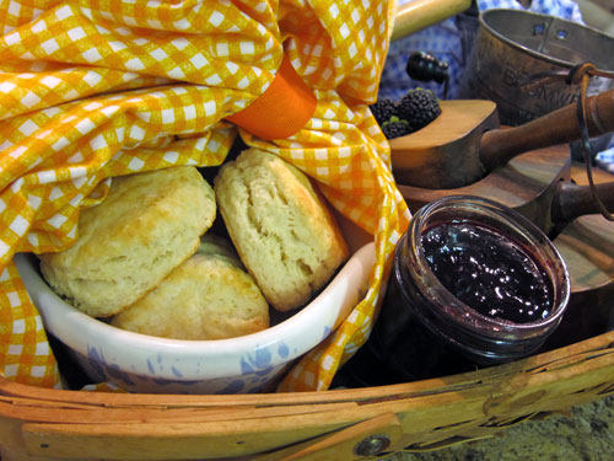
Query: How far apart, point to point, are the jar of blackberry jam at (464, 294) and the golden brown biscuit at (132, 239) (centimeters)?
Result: 14.8 centimeters
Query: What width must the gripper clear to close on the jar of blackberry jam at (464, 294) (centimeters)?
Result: 8.0 centimeters
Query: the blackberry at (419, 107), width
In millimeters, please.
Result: 24 millimeters
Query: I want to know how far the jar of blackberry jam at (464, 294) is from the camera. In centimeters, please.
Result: 30.8 centimeters
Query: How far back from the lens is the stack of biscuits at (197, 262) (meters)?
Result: 0.305 meters
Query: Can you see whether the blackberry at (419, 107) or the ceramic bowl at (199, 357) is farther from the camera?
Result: the blackberry
